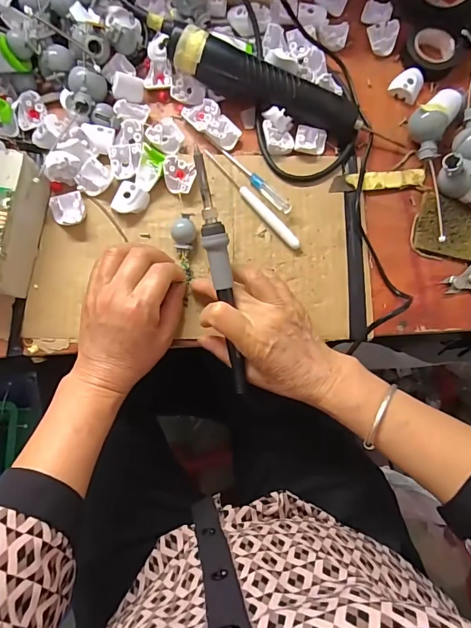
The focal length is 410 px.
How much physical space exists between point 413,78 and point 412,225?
0.544 ft

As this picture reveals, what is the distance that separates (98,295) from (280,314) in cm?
15.5

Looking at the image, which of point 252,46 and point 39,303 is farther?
point 252,46

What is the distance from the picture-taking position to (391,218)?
16.59 inches

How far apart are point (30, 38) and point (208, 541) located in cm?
49.7

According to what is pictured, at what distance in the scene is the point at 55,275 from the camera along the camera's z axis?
1.295ft

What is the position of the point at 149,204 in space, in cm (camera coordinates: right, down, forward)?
(-8.8, -11.2, 41.4)

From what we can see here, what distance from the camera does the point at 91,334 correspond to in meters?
0.346

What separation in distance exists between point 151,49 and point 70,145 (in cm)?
14.9

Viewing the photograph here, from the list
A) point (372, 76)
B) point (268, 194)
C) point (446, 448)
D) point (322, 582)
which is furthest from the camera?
point (372, 76)

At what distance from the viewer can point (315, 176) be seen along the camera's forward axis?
1.391ft

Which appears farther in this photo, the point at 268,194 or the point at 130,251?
the point at 268,194

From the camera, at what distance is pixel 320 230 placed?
41.1 centimetres

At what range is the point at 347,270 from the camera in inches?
15.93

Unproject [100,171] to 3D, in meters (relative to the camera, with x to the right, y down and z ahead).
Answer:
(-0.135, -0.142, 0.404)

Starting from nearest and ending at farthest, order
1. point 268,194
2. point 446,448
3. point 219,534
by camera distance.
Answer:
point 446,448, point 219,534, point 268,194

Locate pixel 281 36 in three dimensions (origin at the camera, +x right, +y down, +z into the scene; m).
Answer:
(0.050, -0.301, 0.440)

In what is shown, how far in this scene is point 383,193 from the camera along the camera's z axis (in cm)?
42.6

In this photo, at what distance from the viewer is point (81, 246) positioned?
402mm

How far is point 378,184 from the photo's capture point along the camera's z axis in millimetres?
423

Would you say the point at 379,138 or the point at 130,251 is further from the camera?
the point at 379,138

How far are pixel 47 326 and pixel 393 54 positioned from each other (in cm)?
48.2

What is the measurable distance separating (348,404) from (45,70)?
0.443 metres
